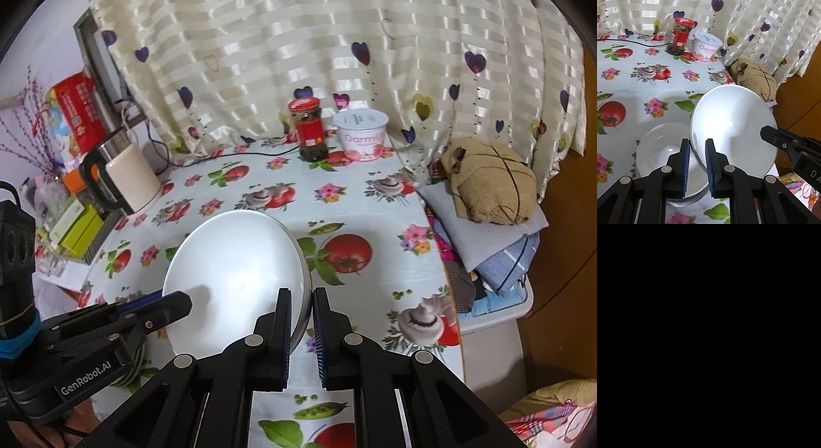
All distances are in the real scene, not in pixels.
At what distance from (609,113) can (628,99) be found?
5.8 cm

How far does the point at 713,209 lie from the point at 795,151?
0.625 feet

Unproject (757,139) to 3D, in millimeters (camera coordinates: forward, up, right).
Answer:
(169, -37, 65)

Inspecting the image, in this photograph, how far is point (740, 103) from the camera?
0.170 m

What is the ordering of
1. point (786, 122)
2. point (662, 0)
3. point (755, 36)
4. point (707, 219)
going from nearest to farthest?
point (707, 219) → point (662, 0) → point (755, 36) → point (786, 122)

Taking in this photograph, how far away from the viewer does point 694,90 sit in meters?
0.373

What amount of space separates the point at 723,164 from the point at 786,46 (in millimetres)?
911

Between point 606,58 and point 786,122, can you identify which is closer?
point 606,58

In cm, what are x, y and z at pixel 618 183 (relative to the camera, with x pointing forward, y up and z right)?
(5.5, -4.1, -5.0)

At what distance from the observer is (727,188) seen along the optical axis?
6.8cm

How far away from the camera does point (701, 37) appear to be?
43.5cm

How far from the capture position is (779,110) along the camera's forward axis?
98.1 cm

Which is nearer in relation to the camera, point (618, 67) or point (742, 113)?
point (742, 113)

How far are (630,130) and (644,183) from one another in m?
0.205

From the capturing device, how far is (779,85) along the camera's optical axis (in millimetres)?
943

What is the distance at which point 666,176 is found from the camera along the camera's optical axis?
70mm

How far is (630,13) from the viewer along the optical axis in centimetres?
33.3

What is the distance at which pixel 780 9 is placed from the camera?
0.507 m

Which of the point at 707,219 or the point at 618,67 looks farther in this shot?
the point at 618,67

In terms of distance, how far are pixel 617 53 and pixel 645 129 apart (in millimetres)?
307

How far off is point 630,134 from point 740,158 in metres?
0.205

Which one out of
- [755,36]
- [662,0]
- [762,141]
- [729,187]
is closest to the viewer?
[729,187]

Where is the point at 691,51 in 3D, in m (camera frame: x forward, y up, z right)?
(0.485, 0.236, -0.063)
